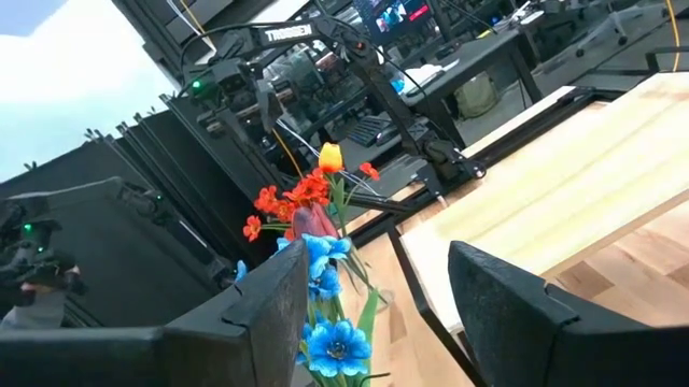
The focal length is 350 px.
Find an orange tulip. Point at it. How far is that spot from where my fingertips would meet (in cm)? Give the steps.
Where the fingertips would meet: at (385, 252), depth ~ 10.9 cm
Orange tulip: at (331, 156), depth ~ 52.3 cm
Forward = object depth - fingertip depth = 52.3 - 10.9 = 41.4 cm
Right of the fingertips ~ -4.1 cm
Down from the fingertips ~ -7.4 cm
Total distance = sqrt(forward**2 + right**2 + down**2) = sqrt(41.4**2 + (-4.1)**2 + (-7.4)**2) = 42.3 cm
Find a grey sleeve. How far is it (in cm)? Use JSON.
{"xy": [41, 316], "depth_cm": 76.1}
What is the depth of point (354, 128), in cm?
174.1
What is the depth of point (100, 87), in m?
2.48
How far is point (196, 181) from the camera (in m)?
2.74
